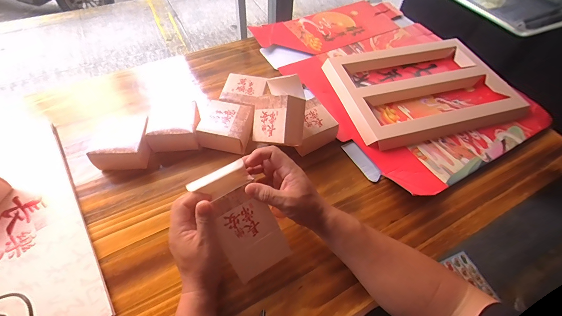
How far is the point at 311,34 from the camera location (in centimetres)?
80.4

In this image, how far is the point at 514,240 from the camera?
1.249 m

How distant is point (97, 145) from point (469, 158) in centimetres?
71.2

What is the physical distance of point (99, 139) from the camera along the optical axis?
0.507m

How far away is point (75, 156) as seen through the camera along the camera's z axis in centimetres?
53.6

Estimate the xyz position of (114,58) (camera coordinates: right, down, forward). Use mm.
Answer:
(-1212, -722, 2002)

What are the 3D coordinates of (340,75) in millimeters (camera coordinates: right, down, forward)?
(144, -199, 667)

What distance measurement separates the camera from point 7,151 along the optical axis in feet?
1.685

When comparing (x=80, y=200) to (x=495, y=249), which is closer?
(x=80, y=200)

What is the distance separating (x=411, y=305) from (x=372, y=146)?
298 millimetres

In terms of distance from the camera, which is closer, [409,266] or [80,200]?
[409,266]

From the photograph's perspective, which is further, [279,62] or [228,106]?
[279,62]

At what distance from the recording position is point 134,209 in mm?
478

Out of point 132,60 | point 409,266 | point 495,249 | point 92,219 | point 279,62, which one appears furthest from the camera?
point 132,60

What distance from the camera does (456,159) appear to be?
55.3 cm

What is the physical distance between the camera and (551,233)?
127.4 cm

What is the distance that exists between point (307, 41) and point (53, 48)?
2.220 meters

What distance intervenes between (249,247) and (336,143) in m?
0.290

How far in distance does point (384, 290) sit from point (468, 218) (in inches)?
9.44

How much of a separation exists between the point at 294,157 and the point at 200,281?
0.958ft

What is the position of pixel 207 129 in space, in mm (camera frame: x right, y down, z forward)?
(-138, -54, 519)

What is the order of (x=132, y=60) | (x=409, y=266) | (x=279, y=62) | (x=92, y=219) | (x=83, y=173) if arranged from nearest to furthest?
(x=409, y=266)
(x=92, y=219)
(x=83, y=173)
(x=279, y=62)
(x=132, y=60)

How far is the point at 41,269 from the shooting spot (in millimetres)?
416
